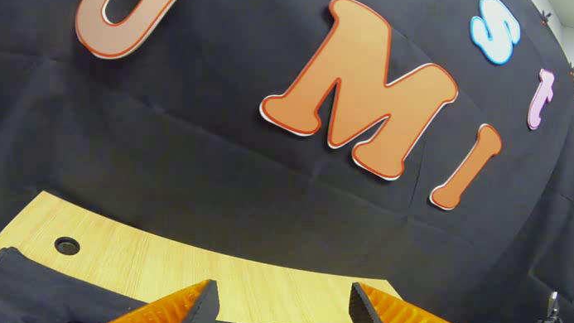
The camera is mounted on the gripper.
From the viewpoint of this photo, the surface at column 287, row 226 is 61.5 centimetres away.
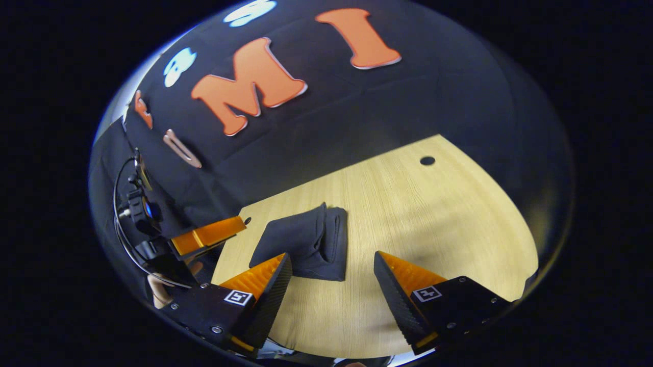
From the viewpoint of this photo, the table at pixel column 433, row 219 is 32.6 centimetres away.
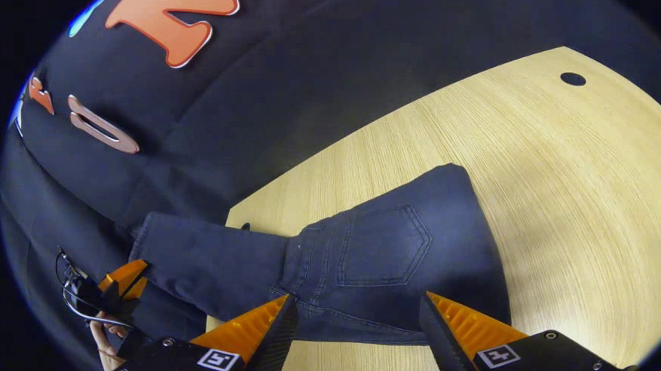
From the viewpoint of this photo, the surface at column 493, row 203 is 25.2 centimetres away.
